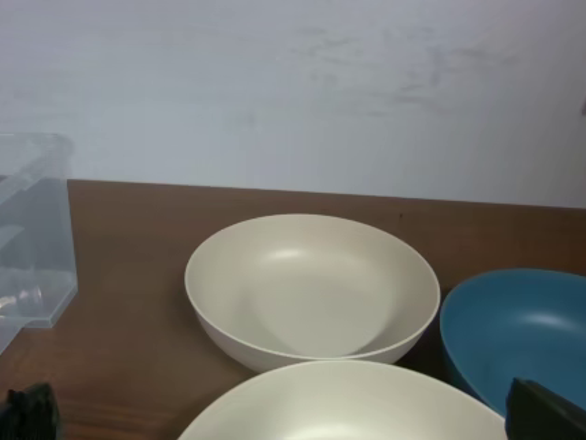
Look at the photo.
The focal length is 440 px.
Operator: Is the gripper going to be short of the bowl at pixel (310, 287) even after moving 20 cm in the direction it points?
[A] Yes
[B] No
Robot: A
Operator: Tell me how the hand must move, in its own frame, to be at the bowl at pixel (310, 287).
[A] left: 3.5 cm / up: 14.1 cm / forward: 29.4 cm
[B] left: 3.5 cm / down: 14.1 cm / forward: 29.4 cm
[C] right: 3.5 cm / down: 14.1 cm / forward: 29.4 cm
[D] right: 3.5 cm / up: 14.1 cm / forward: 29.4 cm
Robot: C
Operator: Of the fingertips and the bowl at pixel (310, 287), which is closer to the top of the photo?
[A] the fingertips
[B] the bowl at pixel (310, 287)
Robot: B
